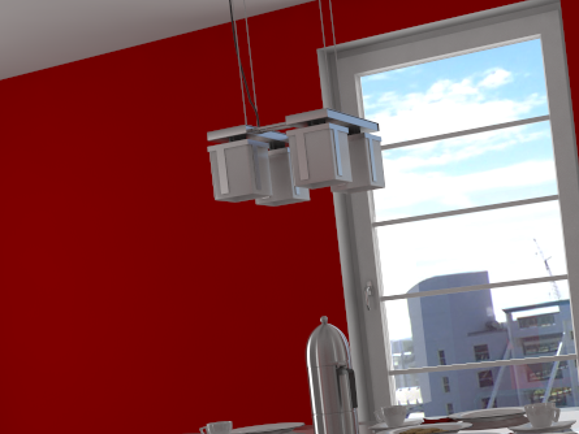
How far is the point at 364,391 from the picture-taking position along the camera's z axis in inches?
188

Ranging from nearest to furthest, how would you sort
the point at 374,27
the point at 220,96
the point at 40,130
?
1. the point at 374,27
2. the point at 220,96
3. the point at 40,130

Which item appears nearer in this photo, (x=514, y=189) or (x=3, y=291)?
(x=514, y=189)

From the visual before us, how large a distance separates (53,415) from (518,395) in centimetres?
219

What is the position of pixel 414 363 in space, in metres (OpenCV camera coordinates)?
(0.51, 0.60, 4.71)

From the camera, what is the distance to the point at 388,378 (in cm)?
474

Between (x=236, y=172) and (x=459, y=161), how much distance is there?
2.22 m

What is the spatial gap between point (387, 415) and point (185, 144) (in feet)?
8.56

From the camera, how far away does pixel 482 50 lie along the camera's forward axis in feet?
15.2

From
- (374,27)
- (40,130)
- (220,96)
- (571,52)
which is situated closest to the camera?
(571,52)

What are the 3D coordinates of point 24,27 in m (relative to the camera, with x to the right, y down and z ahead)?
(-1.08, -0.76, 4.75)

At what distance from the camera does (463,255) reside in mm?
4640

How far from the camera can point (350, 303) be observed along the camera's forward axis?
477 cm

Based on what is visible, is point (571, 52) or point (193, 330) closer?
point (571, 52)

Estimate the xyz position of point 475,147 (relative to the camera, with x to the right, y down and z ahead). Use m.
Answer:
(0.74, -0.27, 4.64)

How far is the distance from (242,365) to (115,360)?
2.16ft

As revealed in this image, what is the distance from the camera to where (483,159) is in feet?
15.2

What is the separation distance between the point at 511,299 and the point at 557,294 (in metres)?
0.18

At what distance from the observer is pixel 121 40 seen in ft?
16.8

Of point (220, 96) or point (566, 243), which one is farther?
point (220, 96)

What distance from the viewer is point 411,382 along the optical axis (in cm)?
471

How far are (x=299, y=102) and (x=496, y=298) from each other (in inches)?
45.2

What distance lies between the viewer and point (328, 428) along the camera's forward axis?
2560 millimetres
